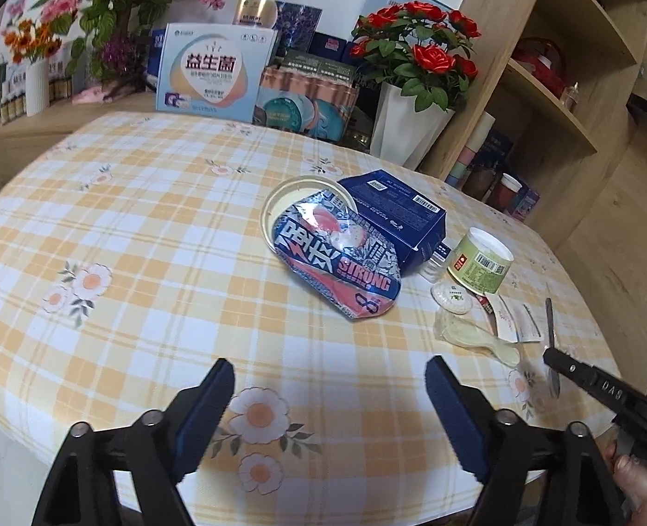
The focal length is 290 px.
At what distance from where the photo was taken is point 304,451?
0.482ft

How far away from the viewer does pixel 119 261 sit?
0.201m

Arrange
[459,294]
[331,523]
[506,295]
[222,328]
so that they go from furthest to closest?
[506,295] → [459,294] → [222,328] → [331,523]

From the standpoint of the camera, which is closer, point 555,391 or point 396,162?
point 555,391

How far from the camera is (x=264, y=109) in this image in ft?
1.712

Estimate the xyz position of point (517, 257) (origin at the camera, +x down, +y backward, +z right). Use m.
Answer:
(-0.018, -0.471, 0.383)

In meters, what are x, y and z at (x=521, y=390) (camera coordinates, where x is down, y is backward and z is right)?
(0.134, -0.230, 0.214)

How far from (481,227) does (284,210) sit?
0.420m

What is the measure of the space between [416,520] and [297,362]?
152 millimetres

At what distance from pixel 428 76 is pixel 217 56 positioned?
0.451 m

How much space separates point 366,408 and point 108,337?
192mm

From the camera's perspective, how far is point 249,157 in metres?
0.398

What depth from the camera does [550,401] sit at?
0.750ft

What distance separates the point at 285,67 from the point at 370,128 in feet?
1.005

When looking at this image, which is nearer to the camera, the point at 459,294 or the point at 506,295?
the point at 459,294

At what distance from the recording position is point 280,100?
1.659 feet

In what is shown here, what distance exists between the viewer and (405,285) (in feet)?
0.953

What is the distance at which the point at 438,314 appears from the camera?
274mm

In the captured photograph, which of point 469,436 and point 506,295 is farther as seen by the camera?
point 506,295

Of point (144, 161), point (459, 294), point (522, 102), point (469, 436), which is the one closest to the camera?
point (469, 436)

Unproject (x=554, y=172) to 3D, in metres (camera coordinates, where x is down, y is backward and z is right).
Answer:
(-0.300, -0.643, 0.719)

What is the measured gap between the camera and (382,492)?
137 millimetres

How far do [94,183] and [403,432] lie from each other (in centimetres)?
41.8
